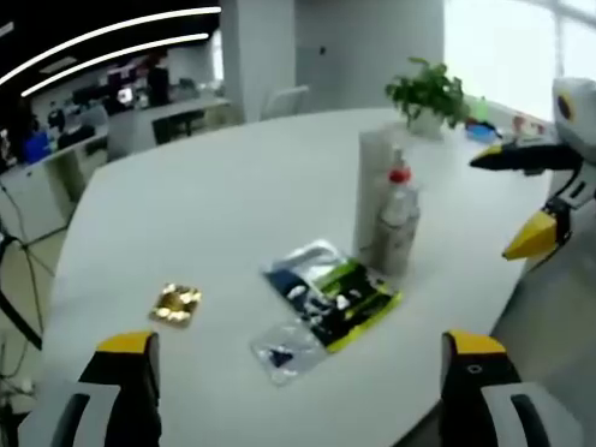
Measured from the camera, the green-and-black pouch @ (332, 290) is 12.4 inches away.
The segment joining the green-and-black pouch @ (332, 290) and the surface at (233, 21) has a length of 120.4 inches.
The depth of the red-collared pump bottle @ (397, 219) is 11.2 inches.
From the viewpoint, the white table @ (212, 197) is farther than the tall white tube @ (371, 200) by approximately 9.8 inches.
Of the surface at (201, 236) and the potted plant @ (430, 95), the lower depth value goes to the surface at (201, 236).
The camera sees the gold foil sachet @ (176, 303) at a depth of 11.9 inches.
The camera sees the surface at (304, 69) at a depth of 130.5 inches.
